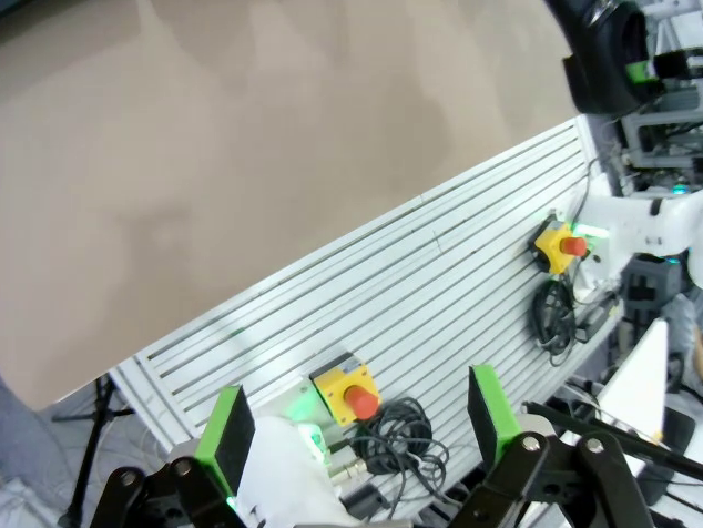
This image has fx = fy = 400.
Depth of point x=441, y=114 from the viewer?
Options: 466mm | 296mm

466mm

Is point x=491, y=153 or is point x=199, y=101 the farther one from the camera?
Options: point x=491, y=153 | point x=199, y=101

point x=491, y=153

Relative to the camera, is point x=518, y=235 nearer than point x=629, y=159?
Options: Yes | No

Yes

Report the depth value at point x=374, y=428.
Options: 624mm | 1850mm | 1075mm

624mm

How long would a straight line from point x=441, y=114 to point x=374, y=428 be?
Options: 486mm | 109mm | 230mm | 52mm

486mm

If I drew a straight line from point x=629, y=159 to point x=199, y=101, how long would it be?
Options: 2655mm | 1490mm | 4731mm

2655mm

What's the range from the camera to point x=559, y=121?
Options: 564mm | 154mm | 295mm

564mm

